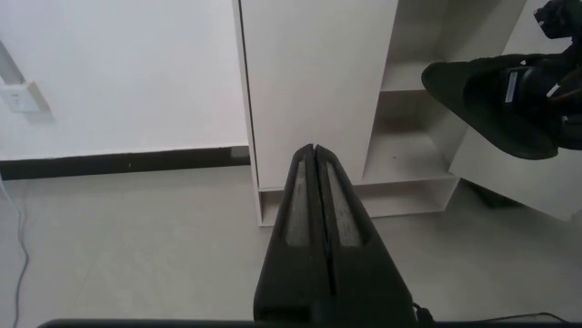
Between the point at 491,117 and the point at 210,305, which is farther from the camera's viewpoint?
the point at 210,305

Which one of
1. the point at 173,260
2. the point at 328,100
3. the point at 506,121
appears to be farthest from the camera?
the point at 173,260

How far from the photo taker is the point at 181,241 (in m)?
0.712

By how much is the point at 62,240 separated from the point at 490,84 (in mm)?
909

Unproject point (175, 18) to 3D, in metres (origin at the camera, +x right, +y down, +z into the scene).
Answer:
(-0.251, -0.329, 0.648)

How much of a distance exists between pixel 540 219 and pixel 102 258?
43.90 inches

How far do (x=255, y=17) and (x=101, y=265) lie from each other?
0.626 metres

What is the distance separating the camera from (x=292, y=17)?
434 mm

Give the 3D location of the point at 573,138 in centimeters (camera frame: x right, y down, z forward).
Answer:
(28.6, -2.9, 29.3)

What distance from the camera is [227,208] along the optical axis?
78.3 cm

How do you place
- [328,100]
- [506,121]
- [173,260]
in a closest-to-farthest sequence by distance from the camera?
[506,121]
[328,100]
[173,260]

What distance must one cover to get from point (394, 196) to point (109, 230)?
2.441 feet

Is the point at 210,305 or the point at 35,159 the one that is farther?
the point at 35,159

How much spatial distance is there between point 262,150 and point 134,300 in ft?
1.349

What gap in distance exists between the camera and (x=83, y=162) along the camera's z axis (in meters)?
0.827

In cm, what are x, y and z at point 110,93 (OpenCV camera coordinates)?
(-44.4, -18.6, 73.1)

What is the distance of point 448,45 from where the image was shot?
669mm

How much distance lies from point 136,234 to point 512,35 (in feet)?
2.870

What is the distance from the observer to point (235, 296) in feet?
2.044

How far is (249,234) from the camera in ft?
2.395

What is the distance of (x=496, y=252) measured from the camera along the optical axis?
71.7 centimetres

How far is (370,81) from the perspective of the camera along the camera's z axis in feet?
1.687
